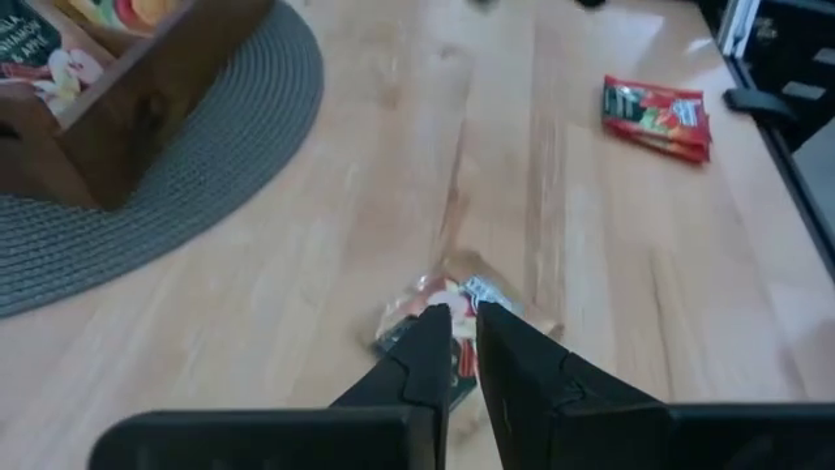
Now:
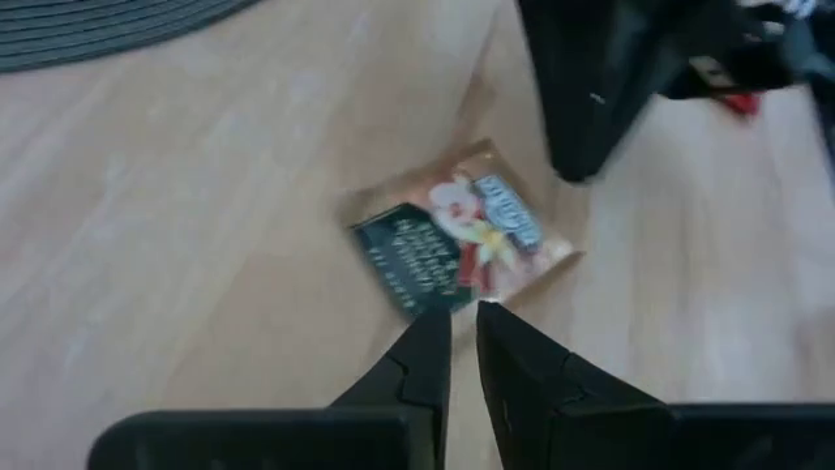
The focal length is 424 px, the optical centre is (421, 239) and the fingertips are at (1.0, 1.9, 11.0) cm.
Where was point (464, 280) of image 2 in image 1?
[464, 372]
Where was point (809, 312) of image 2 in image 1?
[792, 338]
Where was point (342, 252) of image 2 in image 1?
[366, 367]
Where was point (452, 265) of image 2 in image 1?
[453, 360]
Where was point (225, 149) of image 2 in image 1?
[265, 302]
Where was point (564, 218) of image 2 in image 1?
[544, 298]
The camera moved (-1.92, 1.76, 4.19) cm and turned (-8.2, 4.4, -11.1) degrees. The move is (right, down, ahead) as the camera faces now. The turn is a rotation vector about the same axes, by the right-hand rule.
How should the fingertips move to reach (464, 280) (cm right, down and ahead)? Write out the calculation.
Match in image 1: (464, 372)
Lens distortion: small
With the camera's turn undone = (464, 372) rotated by (8.2, -4.4, 11.1) degrees = (411, 310)
Disparity in x = 411 - 464 = -53 px
Pixels from centre = 411 - 421 = -10 px
Depth = (focal length * move right - pixels from centre * move ahead) / disparity = (424 * (-1.92) - (-10) * 4.19) / (-53) = (-814.08 - (-41.9)) / (-53) = -772.18 / (-53) = 14.6 cm
Right of the camera = (x - centre x) * depth / focal length = (464 - 421) * 14.6 / 424 = 1.5 cm
Down from the camera = (y - centre y) * depth / focal length = (280 - 239) * 14.6 / 424 = 1.4 cm
From the fingertips = (right, down, depth) - fingertips = (1.5, 1.4, 14.6) - (1.0, 1.9, 11.0) = (0.5, -0.5, 3.6) cm
Is that point where the fingertips would close? no
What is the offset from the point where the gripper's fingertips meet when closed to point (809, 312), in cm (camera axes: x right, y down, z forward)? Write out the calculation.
Match in image 1: (792, 338)
Lens distortion: small
With the camera's turn undone = (792, 338) rotated by (8.2, -4.4, 11.1) degrees = (710, 332)
Disparity in x = 710 - 809 = -99 px
Pixels from centre = 710 - 421 = 289 px
Depth = (focal length * move right - pixels from centre * move ahead) / disparity = (424 * (-1.92) - 289 * 4.19) / (-99) = (-814.08 - 1210.91) / (-99) = -2024.99 / (-99) = 20.5 cm
Right of the camera ≈ 19.1 cm
Down from the camera ≈ 3.6 cm
From the fingertips = (right, down, depth) - fingertips = (19.1, 3.6, 20.5) - (1.0, 1.9, 11.0) = (18.1, 1.7, 9.5) cm
Is that point where the fingertips would close? no
